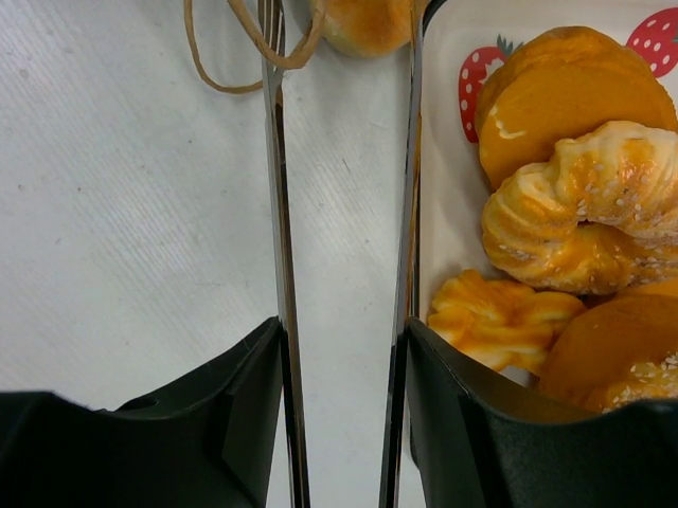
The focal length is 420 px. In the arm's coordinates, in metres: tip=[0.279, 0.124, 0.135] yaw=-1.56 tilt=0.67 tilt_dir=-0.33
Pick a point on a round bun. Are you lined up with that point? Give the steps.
Round bun: pixel (606, 216)
Where the gripper would land, going straight down: (295, 240)
Offset right in the picture: about 0.145 m
Offset up in the picture: about 0.023 m
Picture right, in the arm's axes = (cos(yaw), sin(yaw)) = (cos(-1.56), sin(-1.56)) = (0.011, -1.000)
Picture up, in the arm's axes = (-sin(yaw), cos(yaw)) = (1.000, 0.011)
Move = offset right * picture right + offset up * picture up = 0.145 * (0.011, -1.000) + 0.023 * (1.000, 0.011) = (0.025, -0.145) m
New position = tip + move = (0.279, 0.124) + (0.025, -0.145) = (0.304, -0.021) m
Length of the move = sqrt(0.025^2 + (-0.145)^2) = 0.147 m
Lined up (within 0.02 m)? 0.147 >= 0.02, so no
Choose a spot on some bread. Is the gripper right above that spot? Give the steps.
Bread: pixel (570, 82)
Where the gripper would land, going straight down: (295, 240)
Offset right in the picture: about 0.118 m
Offset up in the picture: about 0.086 m
Picture right, in the arm's axes = (cos(yaw), sin(yaw)) = (cos(-1.56), sin(-1.56)) = (0.011, -1.000)
Picture up, in the arm's axes = (-sin(yaw), cos(yaw)) = (1.000, 0.011)
Move = offset right * picture right + offset up * picture up = 0.118 * (0.011, -1.000) + 0.086 * (1.000, 0.011) = (0.087, -0.117) m
New position = tip + move = (0.279, 0.124) + (0.087, -0.117) = (0.366, 0.007) m
Length of the move = sqrt(0.087^2 + (-0.117)^2) = 0.146 m
Lined up (within 0.02 m)? 0.146 >= 0.02, so no
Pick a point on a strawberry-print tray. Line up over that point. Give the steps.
Strawberry-print tray: pixel (471, 36)
Where the gripper would land, going straight down: (295, 240)
Offset right in the picture: about 0.114 m
Offset up in the picture: about 0.126 m
Picture right, in the arm's axes = (cos(yaw), sin(yaw)) = (cos(-1.56), sin(-1.56)) = (0.011, -1.000)
Picture up, in the arm's axes = (-sin(yaw), cos(yaw)) = (1.000, 0.011)
Move = offset right * picture right + offset up * picture up = 0.114 * (0.011, -1.000) + 0.126 * (1.000, 0.011) = (0.127, -0.113) m
New position = tip + move = (0.279, 0.124) + (0.127, -0.113) = (0.406, 0.011) m
Length of the move = sqrt(0.127^2 + (-0.113)^2) = 0.170 m
Lined up before moving (within 0.02 m)? 0.170 >= 0.02, so no
